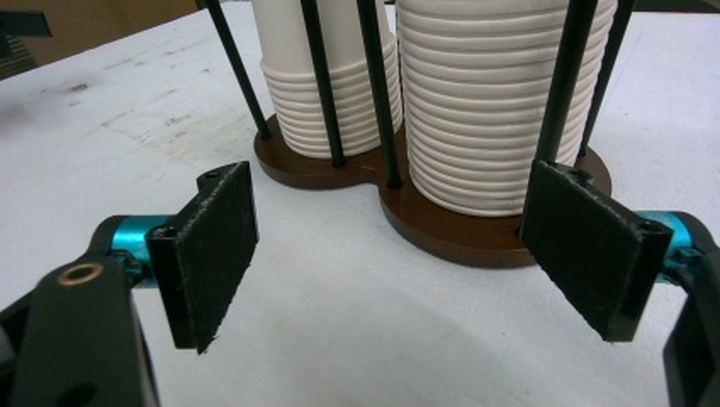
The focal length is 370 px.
> Guess how far the cup holder at (442, 223) is from the lens. Use inches. Reply in plain English. If it isn't there, say 'missing'.
The distance from the camera to the cup holder at (442, 223) is 6.2 inches.
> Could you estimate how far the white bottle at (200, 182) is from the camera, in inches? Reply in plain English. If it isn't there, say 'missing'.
missing
